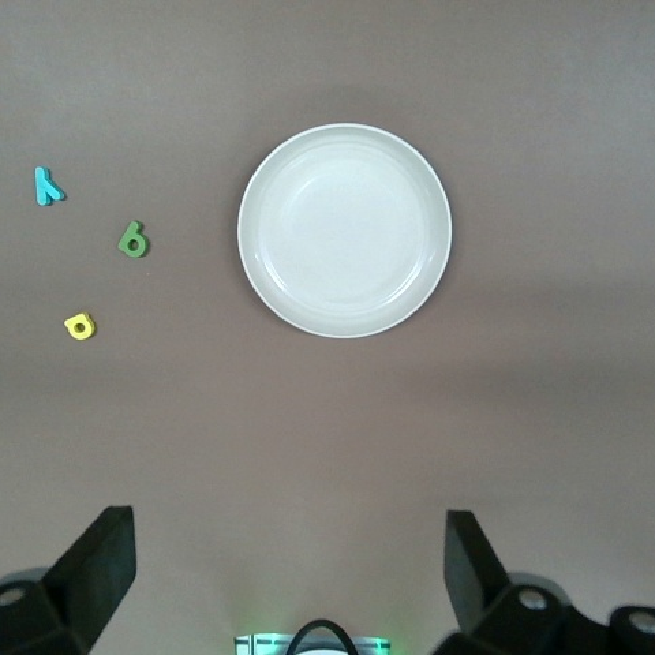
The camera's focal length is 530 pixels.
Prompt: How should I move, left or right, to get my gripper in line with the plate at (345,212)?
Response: right

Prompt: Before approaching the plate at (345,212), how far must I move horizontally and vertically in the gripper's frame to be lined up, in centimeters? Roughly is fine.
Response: 3 cm to the right, 13 cm up

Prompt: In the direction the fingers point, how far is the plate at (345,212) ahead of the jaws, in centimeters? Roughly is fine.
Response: 36 cm

